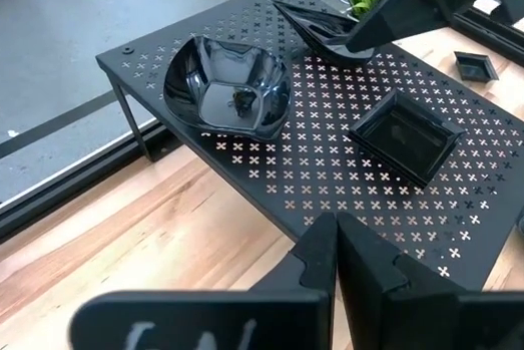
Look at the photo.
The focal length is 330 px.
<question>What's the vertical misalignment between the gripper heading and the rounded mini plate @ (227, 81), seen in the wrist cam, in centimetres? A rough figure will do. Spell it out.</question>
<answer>Four centimetres up</answer>
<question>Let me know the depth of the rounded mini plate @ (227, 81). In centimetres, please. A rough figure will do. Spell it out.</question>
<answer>Twenty-five centimetres</answer>
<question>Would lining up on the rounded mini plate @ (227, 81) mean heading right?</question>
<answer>No</answer>
